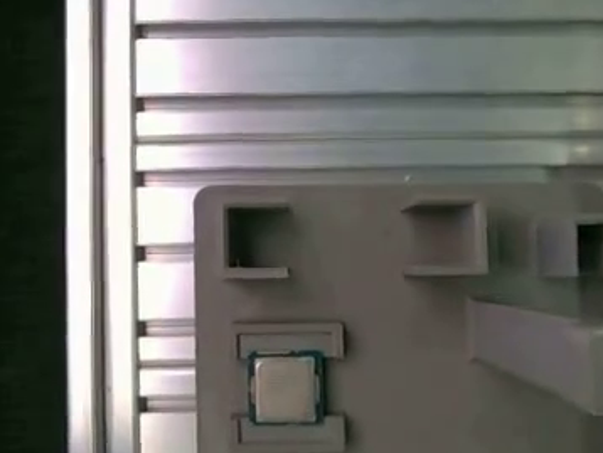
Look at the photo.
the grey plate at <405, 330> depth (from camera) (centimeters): 35
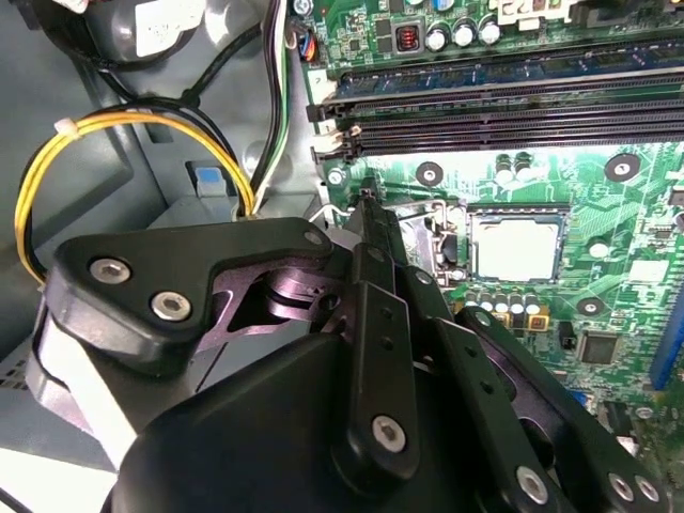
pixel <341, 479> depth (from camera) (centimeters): 6
